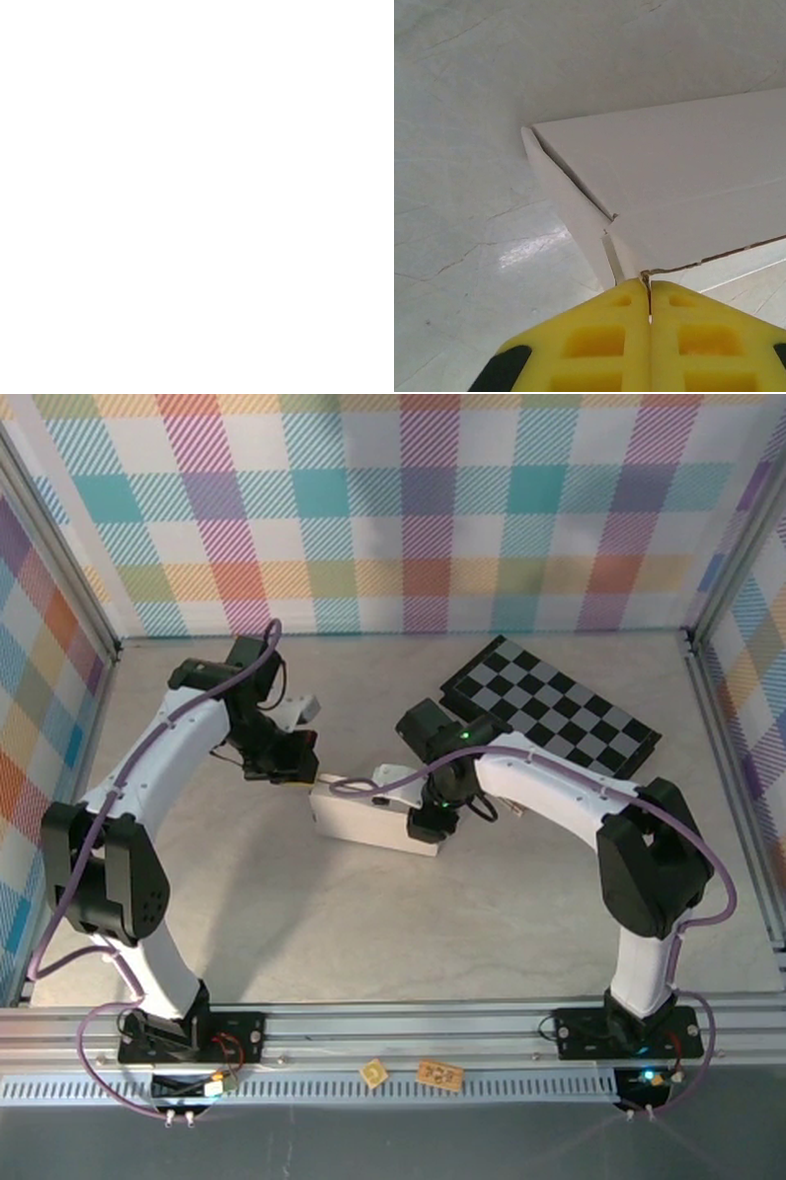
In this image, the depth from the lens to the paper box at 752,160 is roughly 14.3 cm.
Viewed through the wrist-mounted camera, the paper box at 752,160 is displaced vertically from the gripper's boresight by 0.8 cm up.
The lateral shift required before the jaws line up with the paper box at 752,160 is 3.8 cm to the right.
